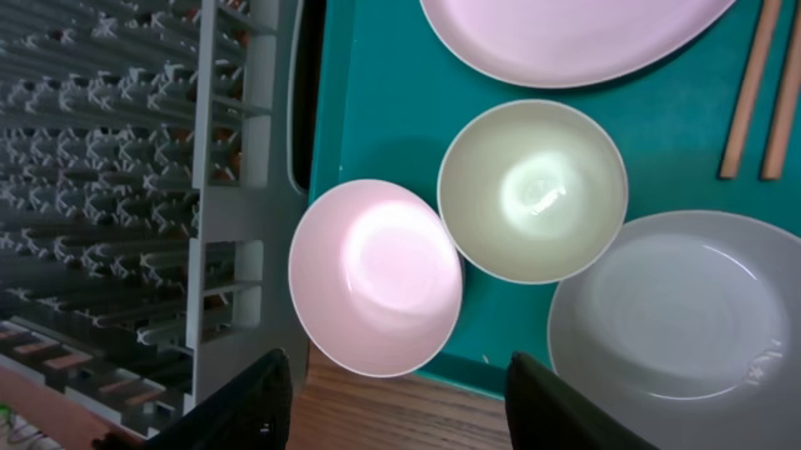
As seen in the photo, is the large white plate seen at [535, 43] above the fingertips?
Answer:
Yes
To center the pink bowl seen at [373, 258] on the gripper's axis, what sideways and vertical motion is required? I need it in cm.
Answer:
Left by 1.8 cm, down by 7.5 cm
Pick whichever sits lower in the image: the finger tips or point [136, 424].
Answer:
Point [136, 424]
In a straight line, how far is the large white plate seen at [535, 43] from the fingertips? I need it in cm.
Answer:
Roughly 22.3 cm
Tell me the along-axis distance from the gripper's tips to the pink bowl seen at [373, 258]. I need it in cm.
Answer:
Roughly 18.7 cm
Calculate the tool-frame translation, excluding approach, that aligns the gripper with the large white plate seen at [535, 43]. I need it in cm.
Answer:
Right by 8.2 cm, up by 6.9 cm
